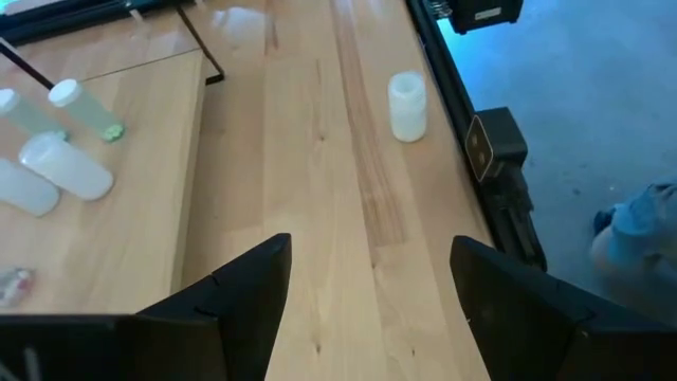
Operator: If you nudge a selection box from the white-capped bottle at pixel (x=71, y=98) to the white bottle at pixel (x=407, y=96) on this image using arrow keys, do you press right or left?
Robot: Right
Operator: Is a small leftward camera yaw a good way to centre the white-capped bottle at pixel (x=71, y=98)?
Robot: Yes
